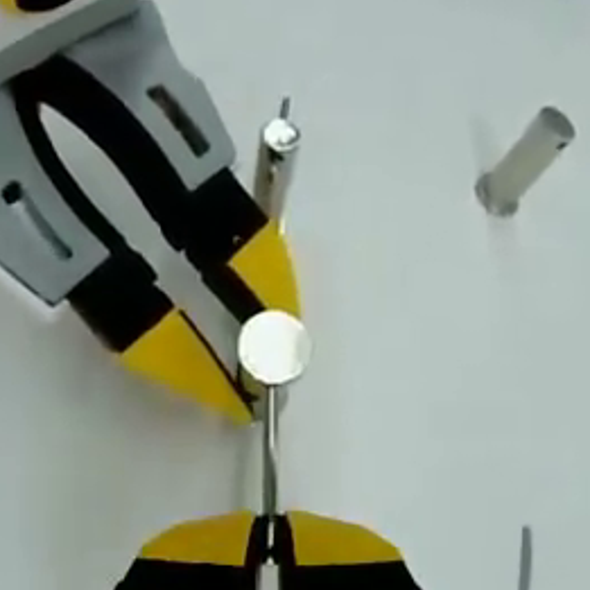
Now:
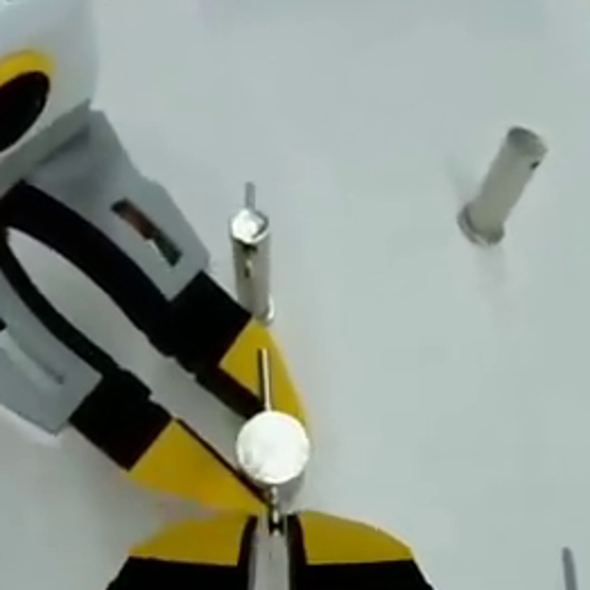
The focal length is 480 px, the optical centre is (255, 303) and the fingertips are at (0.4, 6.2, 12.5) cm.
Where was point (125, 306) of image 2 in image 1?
[143, 194]
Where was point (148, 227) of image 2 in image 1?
[179, 116]
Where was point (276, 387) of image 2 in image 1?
[281, 293]
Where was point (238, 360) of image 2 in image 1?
[247, 261]
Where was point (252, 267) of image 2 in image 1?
[275, 173]
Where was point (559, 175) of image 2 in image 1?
[581, 165]
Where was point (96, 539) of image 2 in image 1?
[75, 424]
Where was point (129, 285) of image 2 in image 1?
[152, 172]
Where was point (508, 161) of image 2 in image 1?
[536, 137]
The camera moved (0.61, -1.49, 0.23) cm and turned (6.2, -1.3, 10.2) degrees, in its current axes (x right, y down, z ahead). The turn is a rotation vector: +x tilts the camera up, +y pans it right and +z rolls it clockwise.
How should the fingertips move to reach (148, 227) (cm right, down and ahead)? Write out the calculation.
Match in image 1: (179, 116)
Lens distortion: too large to triangulate
Depth by eye ≈ 14.4 cm
Right of the camera = (x - centre x) * depth / focal length = (148 - 255) * 14.4 / 480 = -3.2 cm
Down from the camera = (y - centre y) * depth / focal length = (227 - 303) * 14.4 / 480 = -2.3 cm
From the fingertips = (right, down, depth) - fingertips = (-3.2, -2.3, 14.4) - (0.4, 6.2, 12.5) = (-3.6, -8.5, 1.9) cm
If I closed now, would that point be between the fingertips? no
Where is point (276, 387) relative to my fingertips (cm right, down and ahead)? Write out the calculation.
Match in image 1: (281, 293)
Lens distortion: small
With the camera's turn undone = (281, 293) rotated by (-6.2, 1.3, -10.2) degrees = (294, 339)
Shift in y = 339 - 387 = -48 px
Pixels from centre = 339 - 303 = 36 px
Depth = (focal length * move down - pixels from centre * move ahead) / shift = (480 * (-1.49) - 36 * 0.23) / (-48) = (-715.2 - 8.28) / (-48) = -723.48 / (-48) = 15.1 cm
Right of the camera = (x - centre x) * depth / focal length = (276 - 255) * 15.1 / 480 = 0.7 cm
Down from the camera = (y - centre y) * depth / focal length = (387 - 303) * 15.1 / 480 = 2.6 cm
From the fingertips = (right, down, depth) - fingertips = (0.7, 2.6, 15.1) - (0.4, 6.2, 12.5) = (0.3, -3.6, 2.6) cm
If I closed now, would that point be between the fingertips? no
